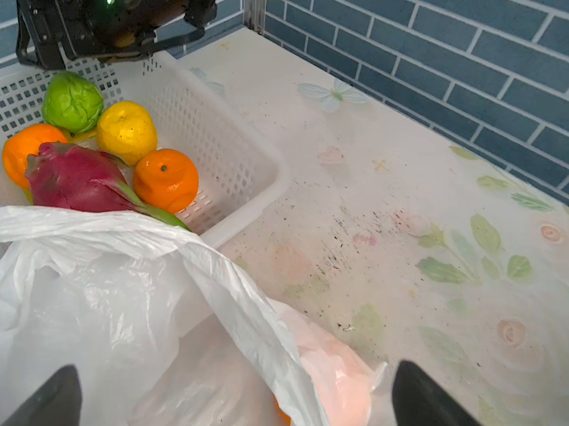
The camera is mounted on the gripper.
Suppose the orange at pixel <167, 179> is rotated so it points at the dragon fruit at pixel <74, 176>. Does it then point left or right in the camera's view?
Left.

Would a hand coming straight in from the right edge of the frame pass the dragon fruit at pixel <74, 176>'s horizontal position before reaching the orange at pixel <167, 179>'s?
No.

